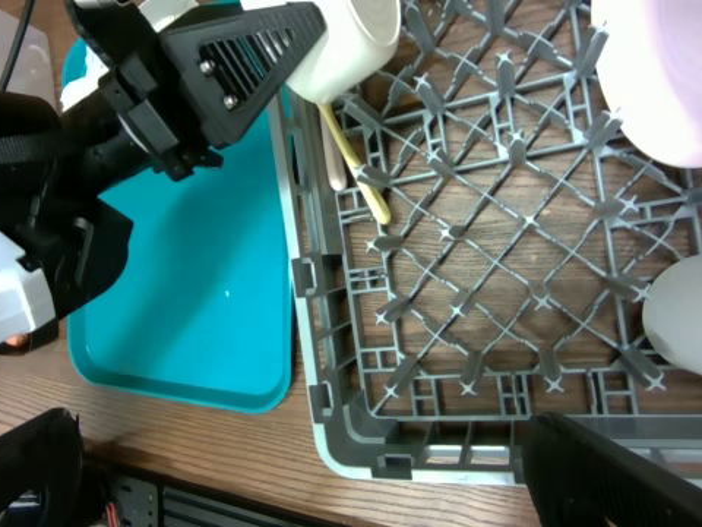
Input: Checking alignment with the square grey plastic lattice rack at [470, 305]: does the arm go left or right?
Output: Right
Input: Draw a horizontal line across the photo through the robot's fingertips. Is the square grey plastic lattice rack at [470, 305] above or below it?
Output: Above
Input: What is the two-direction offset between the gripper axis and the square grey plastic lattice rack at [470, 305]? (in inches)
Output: 5.4 inches right, then 4.9 inches down
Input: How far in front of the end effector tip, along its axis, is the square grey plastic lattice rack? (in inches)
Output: Roughly 10.6 inches
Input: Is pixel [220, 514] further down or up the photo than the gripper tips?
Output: Down
